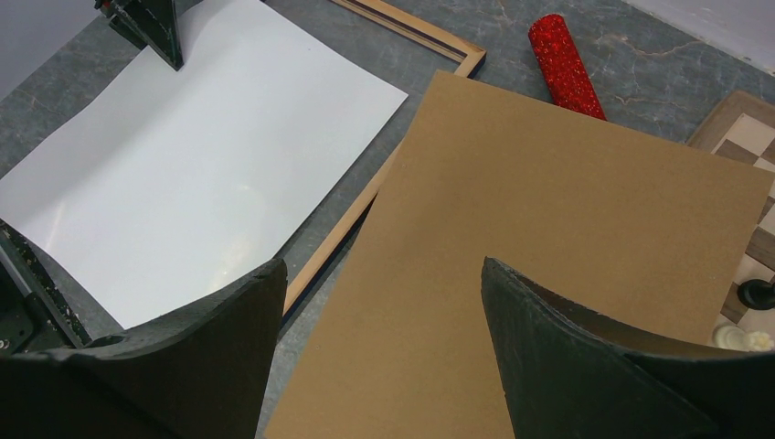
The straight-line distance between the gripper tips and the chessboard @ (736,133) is four hundred eleven millimetres.
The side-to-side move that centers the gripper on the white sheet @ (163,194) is two hundred seventy-one millimetres to the left.
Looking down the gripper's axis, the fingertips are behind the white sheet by two hundred forty-eight millimetres.
